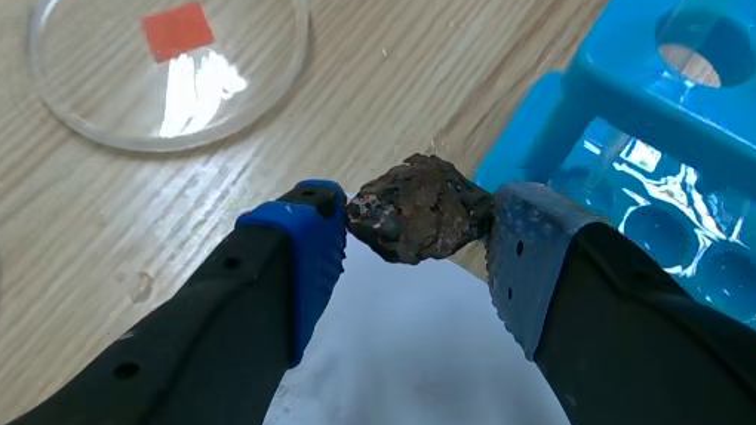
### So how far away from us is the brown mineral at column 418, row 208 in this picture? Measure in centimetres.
12.2 centimeters

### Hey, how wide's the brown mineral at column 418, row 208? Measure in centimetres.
2.7 centimeters

